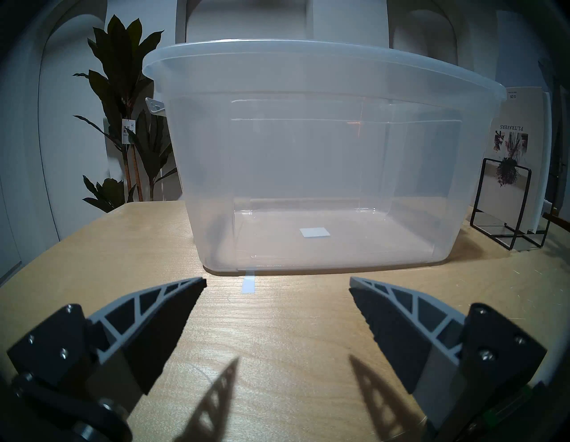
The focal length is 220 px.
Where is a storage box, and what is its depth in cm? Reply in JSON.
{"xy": [355, 143], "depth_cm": 19.6}
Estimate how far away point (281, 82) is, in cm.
16.7
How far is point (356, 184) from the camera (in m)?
0.214
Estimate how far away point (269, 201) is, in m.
0.216
